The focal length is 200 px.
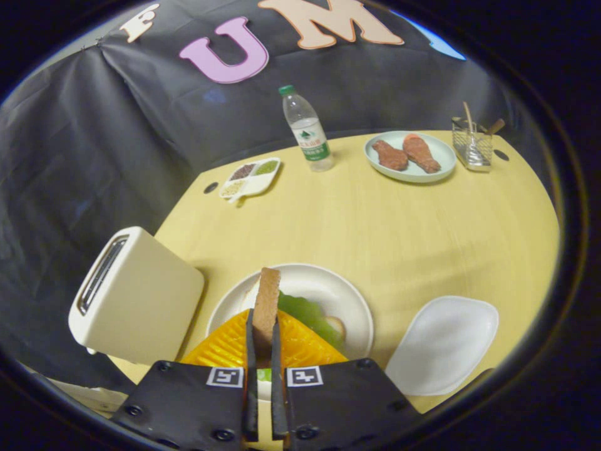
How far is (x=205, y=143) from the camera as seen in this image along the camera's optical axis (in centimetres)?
72.4

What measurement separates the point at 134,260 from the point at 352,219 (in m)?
0.33

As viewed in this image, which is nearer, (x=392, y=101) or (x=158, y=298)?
(x=158, y=298)

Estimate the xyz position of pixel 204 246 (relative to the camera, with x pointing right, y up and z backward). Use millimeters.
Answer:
(-203, -51, -401)

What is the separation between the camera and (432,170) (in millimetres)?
329

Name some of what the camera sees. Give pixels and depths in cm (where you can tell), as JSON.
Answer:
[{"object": "tray", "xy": [442, 344]}, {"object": "white round plate", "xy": [345, 294], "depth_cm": 24.0}, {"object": "table", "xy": [392, 232], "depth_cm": 29.8}, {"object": "pale mint dish", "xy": [439, 153]}, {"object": "leafy greens", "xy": [309, 313]}, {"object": "bottle", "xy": [307, 128], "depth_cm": 37.5}]

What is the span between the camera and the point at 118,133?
50.0 centimetres

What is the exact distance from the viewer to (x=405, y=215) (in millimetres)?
309

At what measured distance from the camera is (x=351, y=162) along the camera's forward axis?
1.488 ft

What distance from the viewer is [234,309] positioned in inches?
9.95

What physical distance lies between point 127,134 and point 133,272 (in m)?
0.79

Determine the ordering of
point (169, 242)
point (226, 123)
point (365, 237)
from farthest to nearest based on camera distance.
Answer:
point (226, 123)
point (169, 242)
point (365, 237)

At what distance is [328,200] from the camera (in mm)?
391

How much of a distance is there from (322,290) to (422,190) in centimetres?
27.3

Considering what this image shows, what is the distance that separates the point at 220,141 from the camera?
0.72 metres

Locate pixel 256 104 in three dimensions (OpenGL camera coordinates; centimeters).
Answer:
(-12.9, 48.4, -58.8)

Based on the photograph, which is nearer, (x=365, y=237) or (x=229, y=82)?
(x=365, y=237)

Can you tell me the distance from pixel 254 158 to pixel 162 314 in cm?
58.6
